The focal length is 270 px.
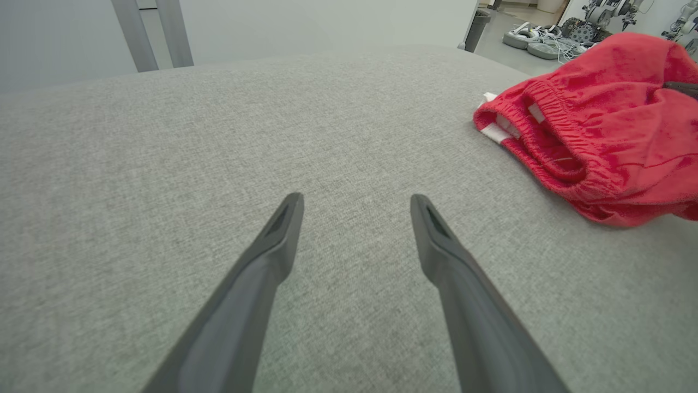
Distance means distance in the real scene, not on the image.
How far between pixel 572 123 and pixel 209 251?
0.790ft

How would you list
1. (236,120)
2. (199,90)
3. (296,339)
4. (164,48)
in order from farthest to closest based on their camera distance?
1. (164,48)
2. (199,90)
3. (236,120)
4. (296,339)

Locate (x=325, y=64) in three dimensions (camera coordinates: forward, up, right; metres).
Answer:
(0.304, 0.142, -0.026)

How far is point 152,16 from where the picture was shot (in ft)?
1.455

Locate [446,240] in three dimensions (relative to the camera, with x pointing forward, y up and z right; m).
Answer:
(0.080, -0.016, 0.030)

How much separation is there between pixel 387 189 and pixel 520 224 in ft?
0.265

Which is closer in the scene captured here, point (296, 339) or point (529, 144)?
point (296, 339)

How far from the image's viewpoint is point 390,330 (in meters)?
0.100

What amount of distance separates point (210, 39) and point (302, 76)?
1.250 feet

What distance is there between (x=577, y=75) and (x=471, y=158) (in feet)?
0.362

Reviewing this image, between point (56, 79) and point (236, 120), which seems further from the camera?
point (56, 79)

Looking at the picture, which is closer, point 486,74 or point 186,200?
point 186,200

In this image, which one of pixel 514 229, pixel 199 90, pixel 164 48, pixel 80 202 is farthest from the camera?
pixel 164 48

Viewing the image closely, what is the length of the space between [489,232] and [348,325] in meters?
0.094

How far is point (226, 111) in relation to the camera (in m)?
0.190

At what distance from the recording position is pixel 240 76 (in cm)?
24.9

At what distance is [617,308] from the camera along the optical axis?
0.418 feet

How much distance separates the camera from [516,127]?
0.671 feet

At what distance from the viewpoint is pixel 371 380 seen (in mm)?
88

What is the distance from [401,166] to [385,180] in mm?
19

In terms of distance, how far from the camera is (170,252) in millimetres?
106

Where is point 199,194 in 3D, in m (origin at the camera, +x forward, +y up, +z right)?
(0.130, -0.003, -0.073)

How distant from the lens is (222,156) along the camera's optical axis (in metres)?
0.152
